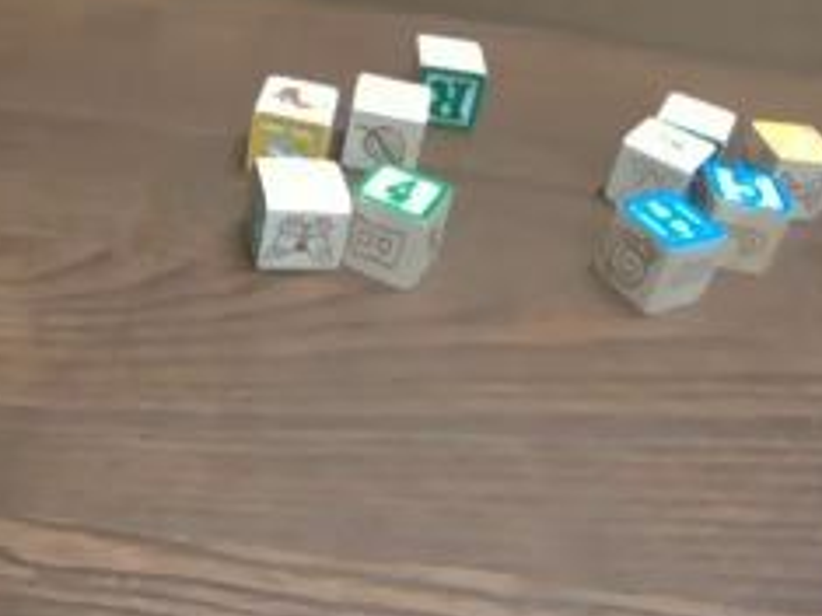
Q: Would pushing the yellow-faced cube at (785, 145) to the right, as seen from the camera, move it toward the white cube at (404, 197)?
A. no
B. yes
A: A.
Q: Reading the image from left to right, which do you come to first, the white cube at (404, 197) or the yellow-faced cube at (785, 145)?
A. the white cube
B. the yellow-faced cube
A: A.
